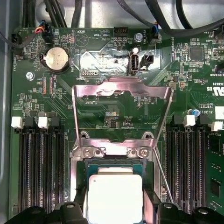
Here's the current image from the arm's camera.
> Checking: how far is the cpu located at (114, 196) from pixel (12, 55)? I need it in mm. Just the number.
148
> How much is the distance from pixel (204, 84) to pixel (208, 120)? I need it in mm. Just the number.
38
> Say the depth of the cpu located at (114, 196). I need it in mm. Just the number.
143
